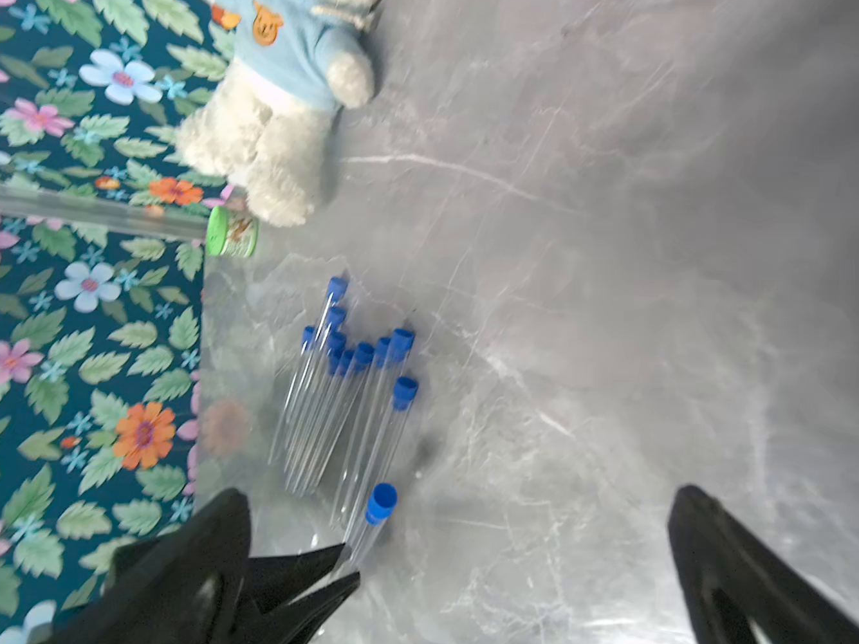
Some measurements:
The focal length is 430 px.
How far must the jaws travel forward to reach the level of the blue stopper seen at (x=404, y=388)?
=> About 16.6cm.
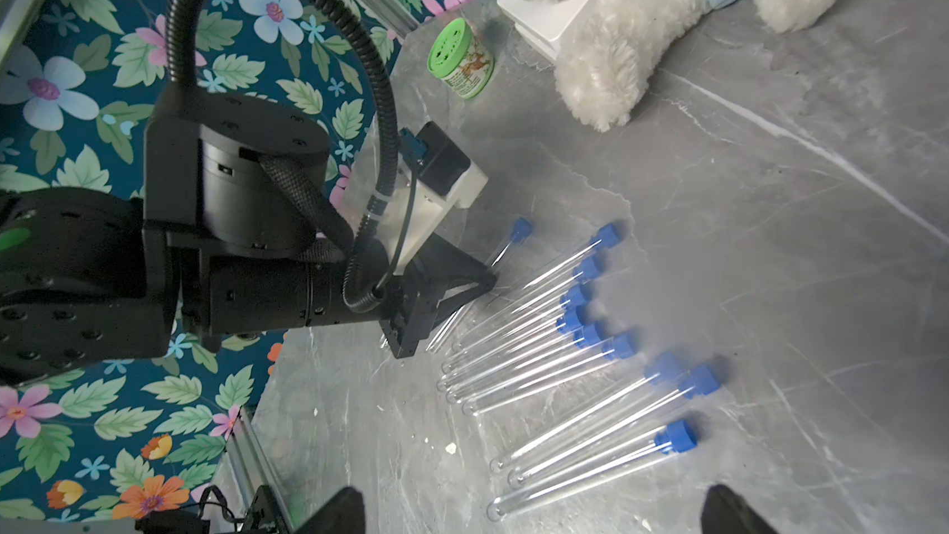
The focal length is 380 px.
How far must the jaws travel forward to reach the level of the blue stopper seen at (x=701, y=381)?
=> About 11.0cm.
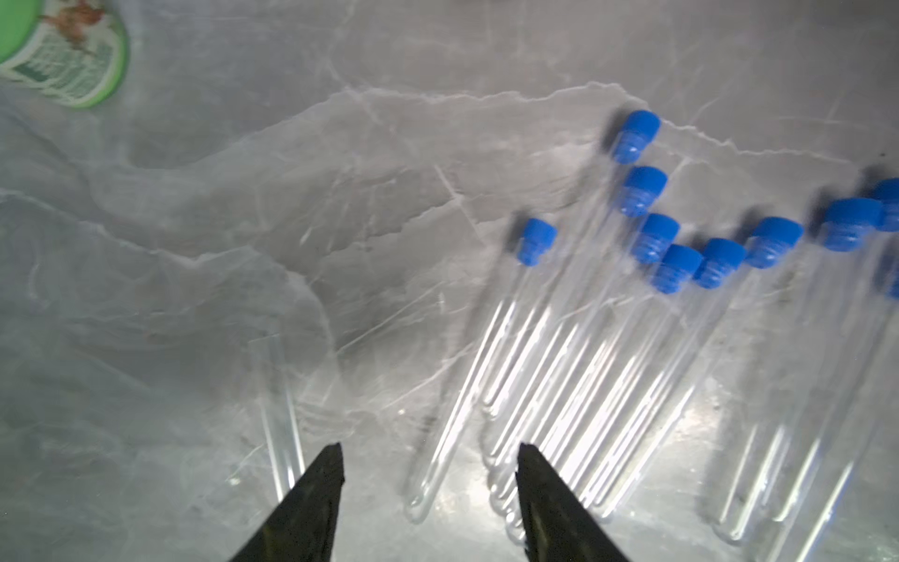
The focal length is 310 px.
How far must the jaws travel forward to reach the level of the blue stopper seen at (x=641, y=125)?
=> About 10.3cm.
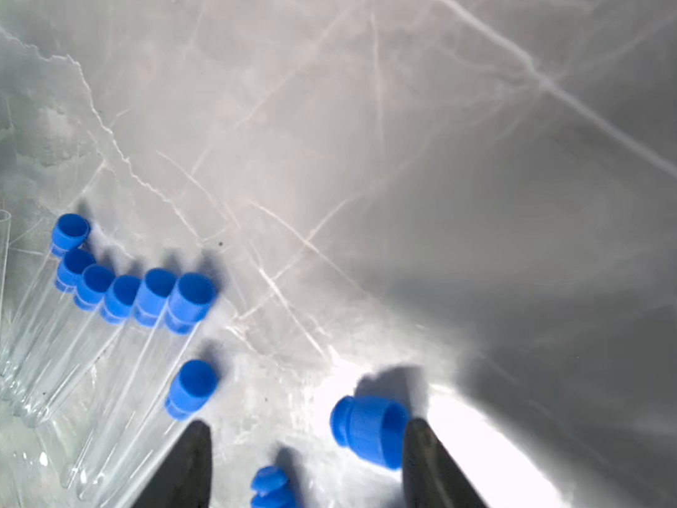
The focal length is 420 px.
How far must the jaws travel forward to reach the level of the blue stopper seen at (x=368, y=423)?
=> About 1.1cm.
